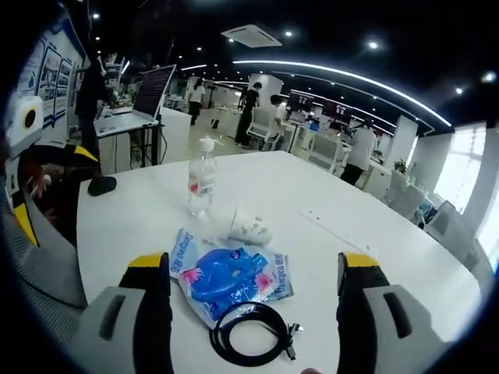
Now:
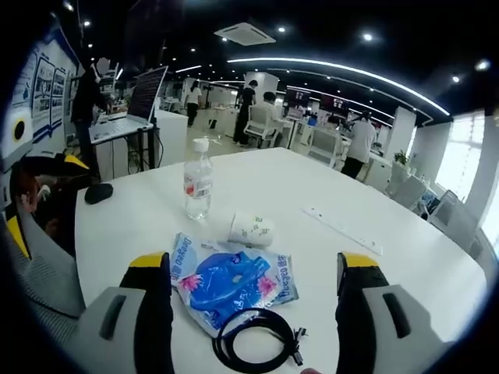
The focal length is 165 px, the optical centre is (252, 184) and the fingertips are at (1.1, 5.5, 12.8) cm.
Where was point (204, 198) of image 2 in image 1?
[207, 196]
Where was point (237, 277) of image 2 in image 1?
[236, 272]
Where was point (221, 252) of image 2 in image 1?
[221, 248]
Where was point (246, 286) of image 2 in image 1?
[244, 280]
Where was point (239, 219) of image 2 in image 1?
[240, 218]
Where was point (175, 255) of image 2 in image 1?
[176, 249]
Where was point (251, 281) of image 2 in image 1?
[249, 276]
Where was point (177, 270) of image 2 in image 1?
[178, 263]
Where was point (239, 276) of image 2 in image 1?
[238, 271]
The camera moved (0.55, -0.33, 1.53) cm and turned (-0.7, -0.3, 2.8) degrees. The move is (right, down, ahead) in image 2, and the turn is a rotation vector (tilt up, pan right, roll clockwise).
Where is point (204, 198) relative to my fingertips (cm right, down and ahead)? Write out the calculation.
Same point in image 1: (207, 196)
Lens distortion: small
Corrected for the turn = (207, 196) rotated by (0.7, 0.3, -2.8) degrees = (209, 196)
Shift in x = 209 − 204 = 5 px, too small to triangulate
Depth ≈ 34.0 cm
Right of the camera ≈ -10.2 cm
Down from the camera ≈ 3.0 cm
Offset = (right, down, depth) − fingertips = (-10.2, 3.0, 34.0) − (1.1, 5.5, 12.8) = (-11.3, -2.5, 21.2) cm
If I closed now, would that point be between the fingertips? no
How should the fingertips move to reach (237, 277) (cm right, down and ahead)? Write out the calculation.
Same point in image 1: (236, 272)
Lens distortion: too large to triangulate
Depth ≈ 21.6 cm
Right of the camera ≈ -2.3 cm
Down from the camera ≈ 13.9 cm
Offset = (right, down, depth) − fingertips = (-2.3, 13.9, 21.6) − (1.1, 5.5, 12.8) = (-3.4, 8.4, 8.8) cm
If I closed now, would that point be between the fingertips? no
